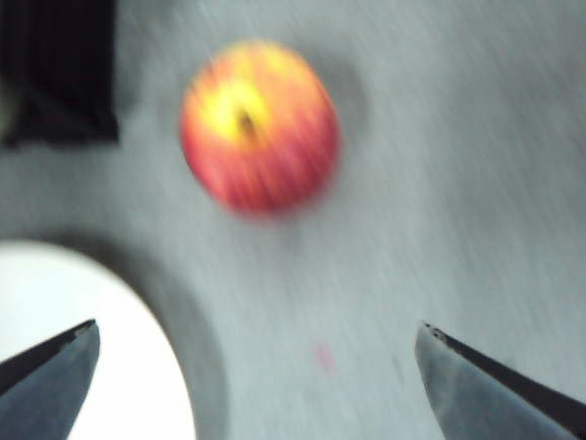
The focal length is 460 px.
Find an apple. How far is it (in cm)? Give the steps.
Pixel: (260, 126)
Edge pixels: (207, 66), (312, 195)
Apparent span = √((312 − 207)² + (195 − 66)²) = 166 px
Physical span ≈ 7.6 cm
Depth = focal length × physical span / apparent span = 460 × 7.6 / 166 = 21.1 cm
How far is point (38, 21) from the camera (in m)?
0.20
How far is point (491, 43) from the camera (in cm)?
24.2
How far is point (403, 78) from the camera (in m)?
0.25
